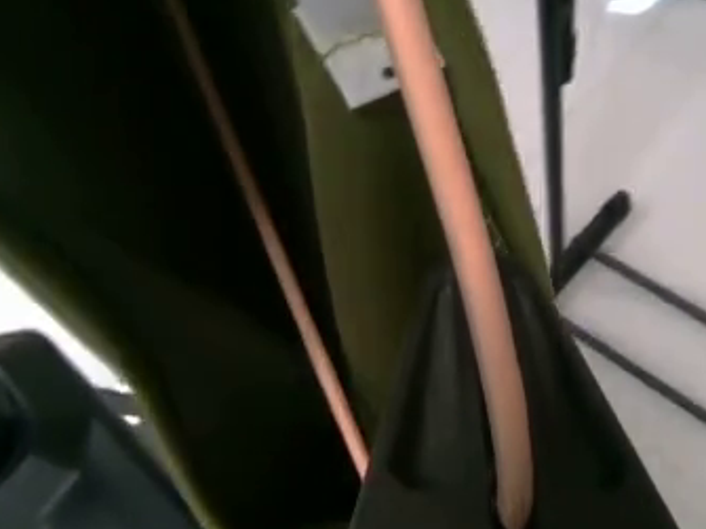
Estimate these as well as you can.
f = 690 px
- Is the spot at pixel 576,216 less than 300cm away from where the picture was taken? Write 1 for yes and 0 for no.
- 1
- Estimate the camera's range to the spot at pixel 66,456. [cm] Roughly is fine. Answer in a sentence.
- Relative to the camera, the spot at pixel 66,456 sits at a depth of 43cm.
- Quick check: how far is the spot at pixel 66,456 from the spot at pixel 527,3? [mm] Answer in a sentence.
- A string stretched from the spot at pixel 66,456 to the spot at pixel 527,3 would measure 1443mm.
